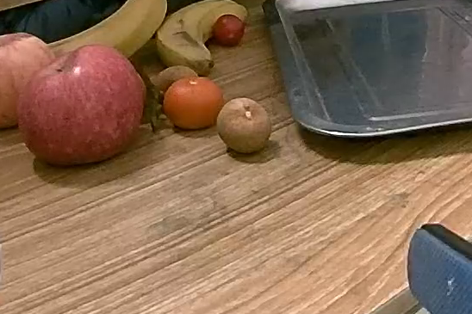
Scanning this photo from top to bottom, which of the small orange seen at (191, 101) or the tiny red fruit seen at (227, 29) do you reach last? the small orange
In a coordinate system for this image where y increases upward, would the small orange seen at (191, 101) get a higher y value than the tiny red fruit seen at (227, 29)? no
